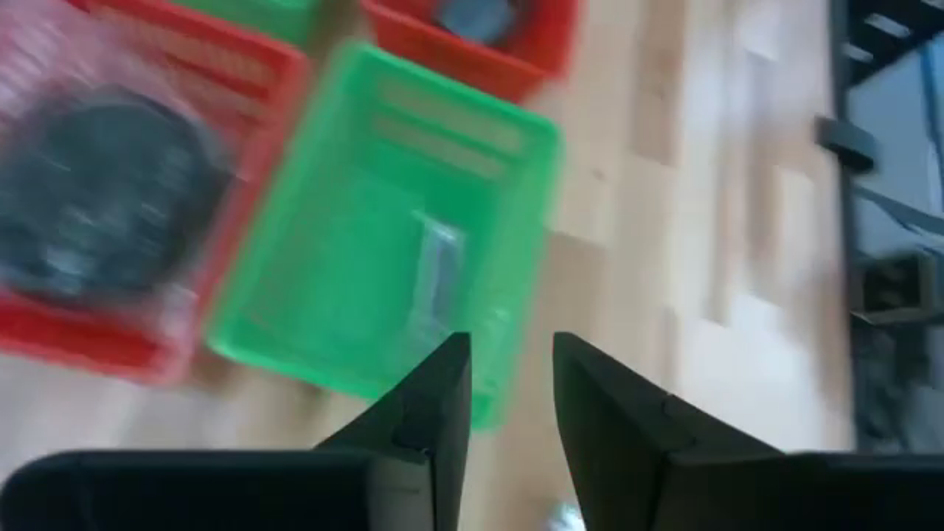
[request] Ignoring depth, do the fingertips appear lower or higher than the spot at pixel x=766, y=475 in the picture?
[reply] Higher.
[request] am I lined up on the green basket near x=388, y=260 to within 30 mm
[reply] No.
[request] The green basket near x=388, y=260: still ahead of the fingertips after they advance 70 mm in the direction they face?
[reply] Yes.
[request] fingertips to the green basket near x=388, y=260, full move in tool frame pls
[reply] 57 mm left, 27 mm down, 145 mm forward.
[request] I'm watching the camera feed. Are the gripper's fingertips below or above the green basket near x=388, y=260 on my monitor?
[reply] Below.
